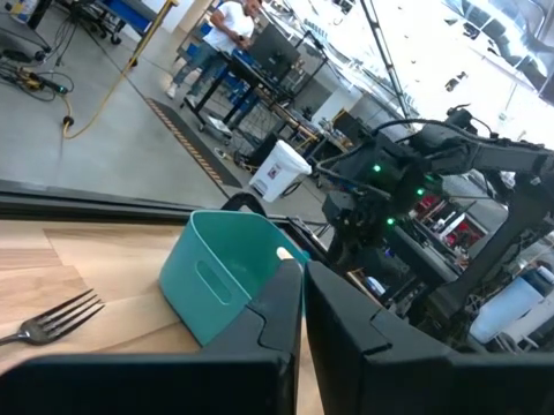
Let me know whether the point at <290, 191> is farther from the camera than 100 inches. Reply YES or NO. YES
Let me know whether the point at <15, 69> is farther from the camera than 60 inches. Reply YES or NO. YES
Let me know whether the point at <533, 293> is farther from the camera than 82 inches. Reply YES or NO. NO
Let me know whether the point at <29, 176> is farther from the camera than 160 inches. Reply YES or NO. NO
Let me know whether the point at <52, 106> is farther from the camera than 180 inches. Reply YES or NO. NO
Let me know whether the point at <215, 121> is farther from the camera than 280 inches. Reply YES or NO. NO
